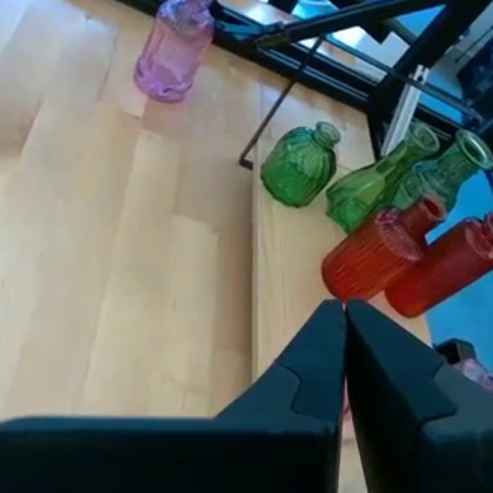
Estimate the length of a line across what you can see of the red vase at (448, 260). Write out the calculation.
Actual span: about 4.8 cm
Opposite edges: (436, 242), (465, 286)
Span in pixels = sqrt((465 - 436)^2 + (286 - 242)^2) = 53 px
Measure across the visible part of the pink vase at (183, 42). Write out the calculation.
Actual span: about 5.7 cm
Opposite edges: (153, 30), (205, 51)
Span in pixels = sqrt((205 - 153)^2 + (51 - 30)^2) = 56 px
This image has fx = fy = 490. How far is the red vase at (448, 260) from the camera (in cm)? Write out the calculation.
Distance from the camera = focal length * actual span / span in pixels = 490 * 4.8 / 53 = 44.4 cm
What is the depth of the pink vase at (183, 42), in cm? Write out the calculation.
Distance from the camera = focal length * actual span / span in pixels = 490 * 5.7 / 56 = 49.9 cm
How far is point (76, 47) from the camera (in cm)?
52.7
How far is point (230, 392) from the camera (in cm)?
40.9
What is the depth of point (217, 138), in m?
0.566
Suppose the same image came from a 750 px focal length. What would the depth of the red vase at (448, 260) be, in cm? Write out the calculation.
Distance from the camera = focal length * actual span / span in pixels = 750 * 4.8 / 53 = 67.9 cm
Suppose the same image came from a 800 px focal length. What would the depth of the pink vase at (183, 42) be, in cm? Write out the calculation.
Distance from the camera = focal length * actual span / span in pixels = 800 * 5.7 / 56 = 81.4 cm
